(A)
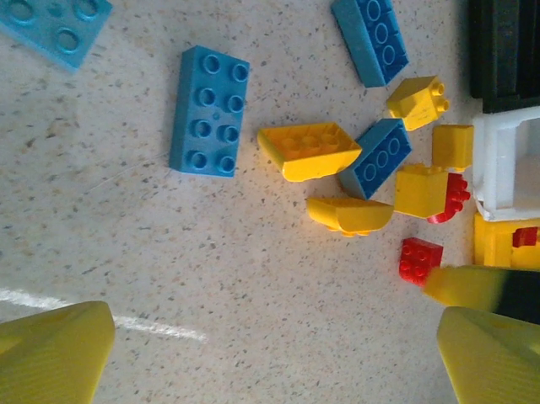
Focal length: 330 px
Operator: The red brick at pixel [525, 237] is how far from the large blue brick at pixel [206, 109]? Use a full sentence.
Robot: Between the large blue brick at pixel [206, 109] and the red brick at pixel [525, 237], the distance is 45.5 centimetres.
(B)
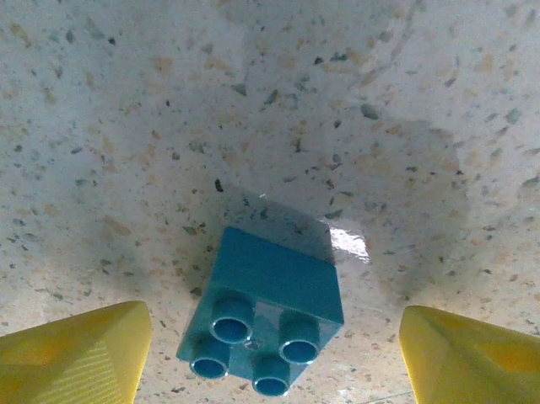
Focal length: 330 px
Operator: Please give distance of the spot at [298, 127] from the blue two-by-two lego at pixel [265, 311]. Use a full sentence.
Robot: The 3D distance between the spot at [298, 127] and the blue two-by-two lego at pixel [265, 311] comes to 4.1 centimetres.
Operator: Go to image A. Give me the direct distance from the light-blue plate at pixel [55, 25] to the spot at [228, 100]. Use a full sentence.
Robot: In the real scene, the light-blue plate at pixel [55, 25] and the spot at [228, 100] are separated by 7.8 centimetres, point to point.
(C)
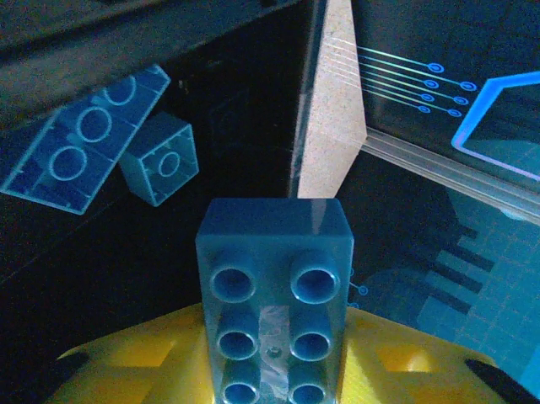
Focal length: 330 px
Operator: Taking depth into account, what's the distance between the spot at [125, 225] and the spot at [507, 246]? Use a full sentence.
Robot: The direct distance between the spot at [125, 225] and the spot at [507, 246] works out to 63.6 centimetres.
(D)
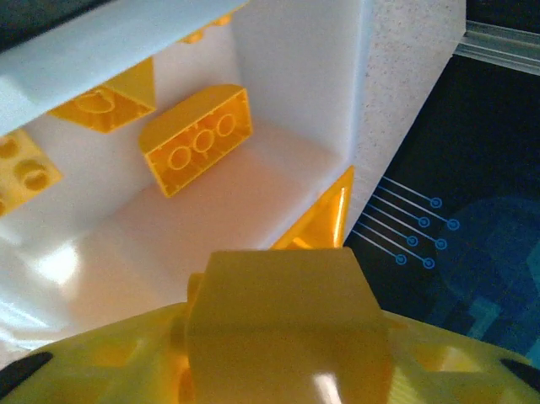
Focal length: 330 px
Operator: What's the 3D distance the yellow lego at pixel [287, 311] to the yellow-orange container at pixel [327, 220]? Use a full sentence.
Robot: The distance from the yellow lego at pixel [287, 311] to the yellow-orange container at pixel [327, 220] is 16.5 centimetres.
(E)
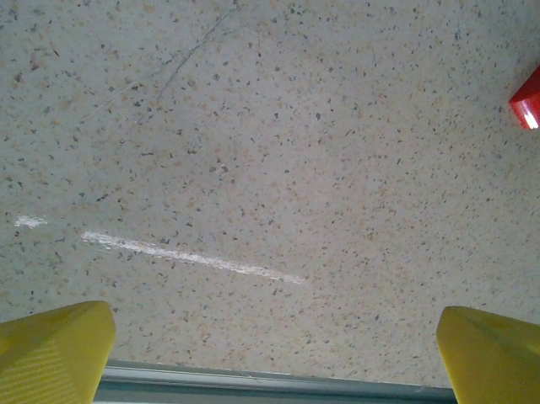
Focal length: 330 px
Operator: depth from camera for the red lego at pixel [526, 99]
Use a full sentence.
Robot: The distance between the lens and the red lego at pixel [526, 99] is 24.5 centimetres.
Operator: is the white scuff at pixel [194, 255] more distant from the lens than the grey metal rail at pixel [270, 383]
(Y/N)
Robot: N
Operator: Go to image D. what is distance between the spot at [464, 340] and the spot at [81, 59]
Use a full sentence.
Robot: The distance separating the spot at [464, 340] and the spot at [81, 59] is roughly 9.5 centimetres.
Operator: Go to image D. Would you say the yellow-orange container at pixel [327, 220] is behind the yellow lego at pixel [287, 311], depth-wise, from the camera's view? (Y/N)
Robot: Y
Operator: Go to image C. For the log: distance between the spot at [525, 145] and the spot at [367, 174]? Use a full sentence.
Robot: The segment joining the spot at [525, 145] and the spot at [367, 174] has a length of 27.6 centimetres.
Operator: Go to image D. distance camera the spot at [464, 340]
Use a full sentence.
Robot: Looking through the camera, the spot at [464, 340] is about 6.9 centimetres away.
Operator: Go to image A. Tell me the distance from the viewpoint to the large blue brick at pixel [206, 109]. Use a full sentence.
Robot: The z-distance from the camera to the large blue brick at pixel [206, 109] is 16.9 centimetres.
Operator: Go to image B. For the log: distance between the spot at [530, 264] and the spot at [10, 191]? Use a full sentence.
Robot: From the spot at [530, 264] to the spot at [10, 191] it is 13.5 centimetres.
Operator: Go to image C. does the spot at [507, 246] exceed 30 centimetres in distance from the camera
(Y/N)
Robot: Y
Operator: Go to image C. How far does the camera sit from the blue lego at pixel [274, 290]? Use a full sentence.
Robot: The distance from the camera to the blue lego at pixel [274, 290] comes out to 7.6 centimetres.
